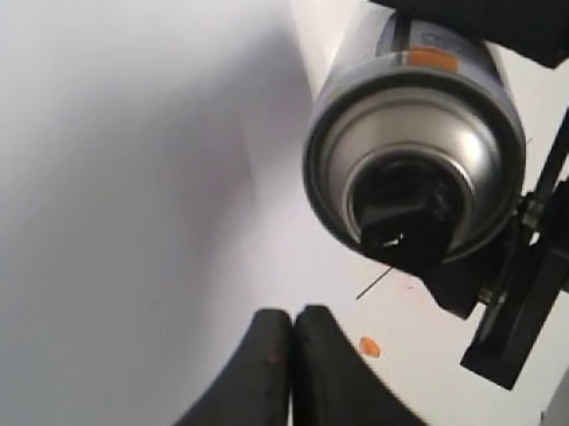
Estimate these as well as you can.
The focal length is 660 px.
how far behind the point at (458, 200), depth-wise, is the point at (175, 347)?
Answer: 8.8 centimeters
How far is the point at (125, 155) from where the picture was taken?
Answer: 22.5 centimeters
Kindly provide the distance between the point at (175, 347) and the point at (34, 208).
Answer: 7.6 centimeters
Of the point at (34, 208) and the point at (205, 120), which lies nearer to the camera?
Answer: the point at (34, 208)
What distance separates the point at (467, 327) from the camera?
Answer: 40.6 centimeters
